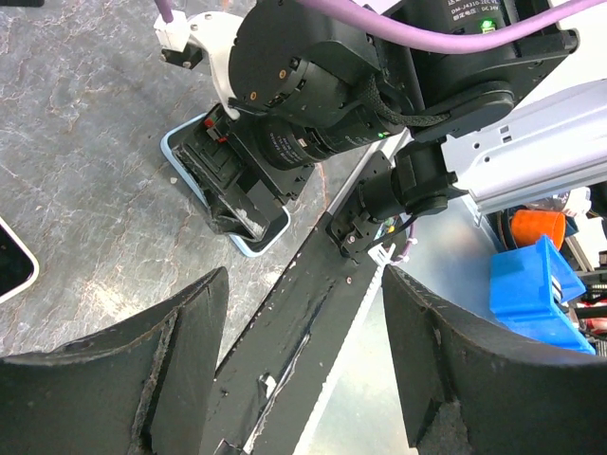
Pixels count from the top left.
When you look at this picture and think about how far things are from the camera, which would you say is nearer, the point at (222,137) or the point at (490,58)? the point at (490,58)
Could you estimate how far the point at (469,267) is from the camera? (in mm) 703 millimetres
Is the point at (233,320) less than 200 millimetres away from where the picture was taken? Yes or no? no
